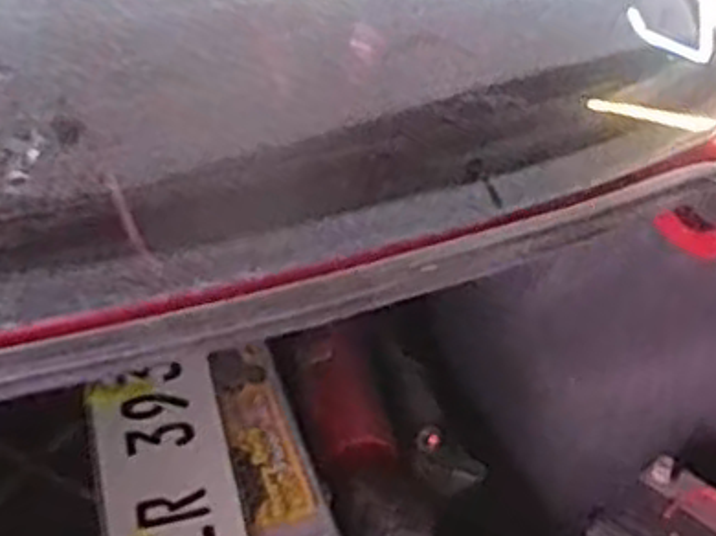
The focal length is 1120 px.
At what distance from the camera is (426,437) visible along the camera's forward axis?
1.317m

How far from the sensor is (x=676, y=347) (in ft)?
3.768

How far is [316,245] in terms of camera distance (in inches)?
27.62

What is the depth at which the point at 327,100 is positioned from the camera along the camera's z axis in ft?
2.406

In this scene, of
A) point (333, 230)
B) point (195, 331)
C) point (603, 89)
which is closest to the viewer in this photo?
point (195, 331)

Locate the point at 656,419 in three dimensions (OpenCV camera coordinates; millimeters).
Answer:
(317, 161, 1160)

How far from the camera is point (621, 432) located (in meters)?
1.190

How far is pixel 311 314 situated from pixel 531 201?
0.598 feet

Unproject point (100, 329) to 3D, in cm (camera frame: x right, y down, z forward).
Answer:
(-14.2, 3.4, 63.6)

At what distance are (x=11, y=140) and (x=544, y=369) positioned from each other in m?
0.738

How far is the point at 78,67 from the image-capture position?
0.700 m

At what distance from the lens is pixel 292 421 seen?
4.220ft

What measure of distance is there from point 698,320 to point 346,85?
1.837 ft

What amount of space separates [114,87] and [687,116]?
41.2 centimetres

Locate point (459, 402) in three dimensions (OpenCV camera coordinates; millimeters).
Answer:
(122, 162, 1328)

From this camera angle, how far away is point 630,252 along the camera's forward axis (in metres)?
1.188

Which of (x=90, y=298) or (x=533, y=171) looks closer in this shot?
(x=90, y=298)

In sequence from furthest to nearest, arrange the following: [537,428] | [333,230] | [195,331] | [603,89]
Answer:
[537,428] > [603,89] > [333,230] > [195,331]

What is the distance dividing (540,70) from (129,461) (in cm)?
64.1

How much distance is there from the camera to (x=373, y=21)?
77.1 cm

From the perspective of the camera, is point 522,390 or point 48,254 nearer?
point 48,254

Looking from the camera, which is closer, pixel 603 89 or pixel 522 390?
pixel 603 89

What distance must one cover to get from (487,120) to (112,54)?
0.814 ft
